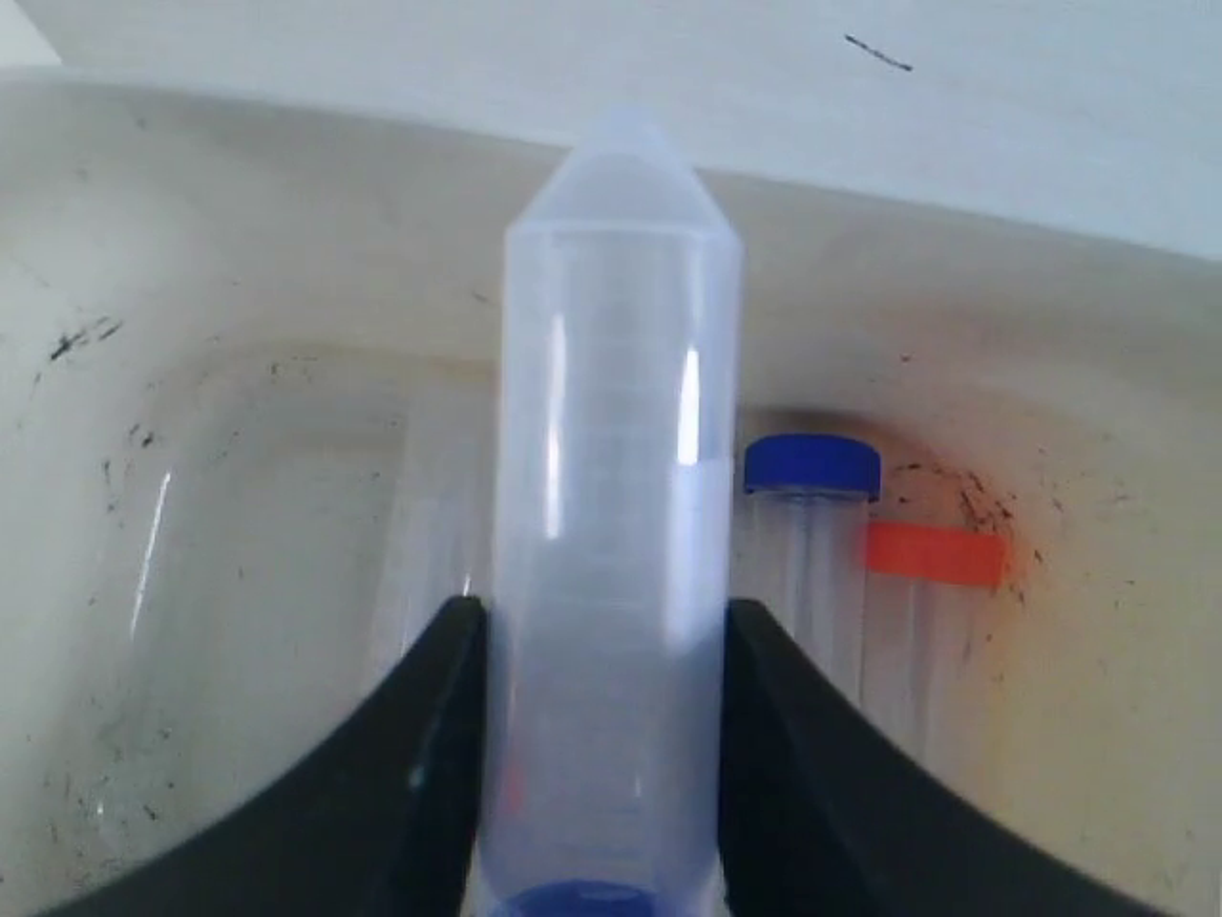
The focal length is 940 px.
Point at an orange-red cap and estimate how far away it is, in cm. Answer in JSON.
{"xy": [919, 553], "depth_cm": 23.5}
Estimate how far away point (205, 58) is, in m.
0.265
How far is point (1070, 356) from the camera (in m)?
0.164
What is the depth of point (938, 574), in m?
0.233
